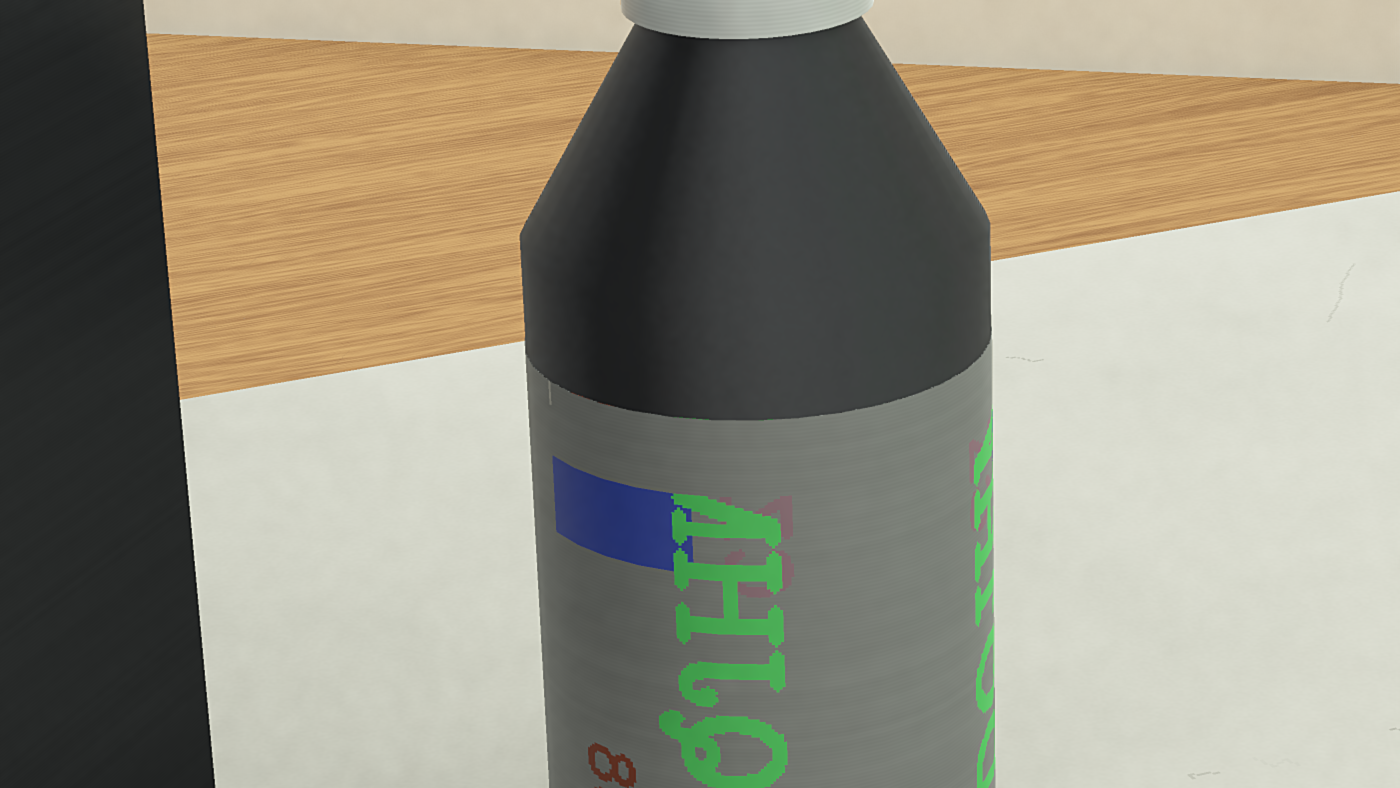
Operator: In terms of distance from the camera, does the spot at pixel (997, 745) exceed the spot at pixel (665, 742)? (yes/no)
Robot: Yes
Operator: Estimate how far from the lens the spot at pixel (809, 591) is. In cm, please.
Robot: Depth: 44.9 cm.
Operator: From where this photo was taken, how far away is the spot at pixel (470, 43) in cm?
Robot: 324.3 cm.
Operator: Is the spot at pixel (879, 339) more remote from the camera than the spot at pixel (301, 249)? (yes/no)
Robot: No
